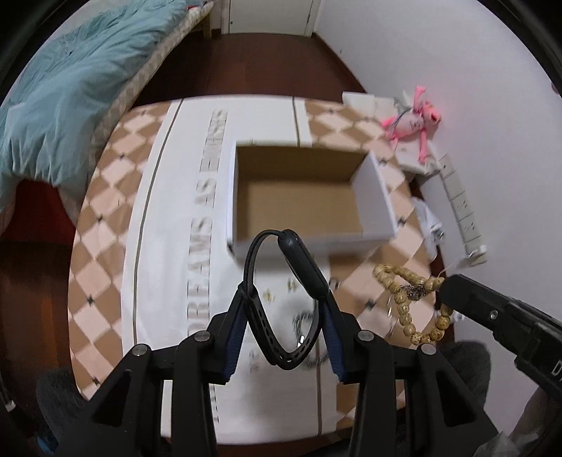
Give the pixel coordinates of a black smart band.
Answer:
(299, 267)

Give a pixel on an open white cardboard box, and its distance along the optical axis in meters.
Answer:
(299, 197), 0.289 meters

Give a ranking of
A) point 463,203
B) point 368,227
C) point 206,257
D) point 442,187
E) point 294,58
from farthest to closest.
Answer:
point 294,58 > point 442,187 > point 463,203 > point 368,227 > point 206,257

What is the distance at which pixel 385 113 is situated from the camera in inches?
30.74

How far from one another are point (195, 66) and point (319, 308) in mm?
1718

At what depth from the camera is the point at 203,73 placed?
1050 mm

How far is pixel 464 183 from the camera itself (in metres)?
0.57

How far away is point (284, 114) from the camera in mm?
348

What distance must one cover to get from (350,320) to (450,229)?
2.833ft

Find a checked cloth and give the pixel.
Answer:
(105,246)

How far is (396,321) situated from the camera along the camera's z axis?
0.827 feet

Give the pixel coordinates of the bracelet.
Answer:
(407, 299)

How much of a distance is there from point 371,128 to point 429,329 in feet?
1.27

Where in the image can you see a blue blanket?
[70, 88]

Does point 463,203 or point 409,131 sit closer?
point 463,203

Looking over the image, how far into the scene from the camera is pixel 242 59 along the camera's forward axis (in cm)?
116.5

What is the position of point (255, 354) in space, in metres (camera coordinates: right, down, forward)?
(-0.031, 0.131, 0.218)

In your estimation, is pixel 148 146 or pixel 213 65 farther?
pixel 213 65

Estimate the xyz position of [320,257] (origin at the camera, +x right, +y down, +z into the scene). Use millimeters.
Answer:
(48, 23, 268)

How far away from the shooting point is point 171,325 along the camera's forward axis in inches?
8.42

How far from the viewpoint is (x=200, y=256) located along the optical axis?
24.6 centimetres

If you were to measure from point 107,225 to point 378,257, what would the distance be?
15.45 inches
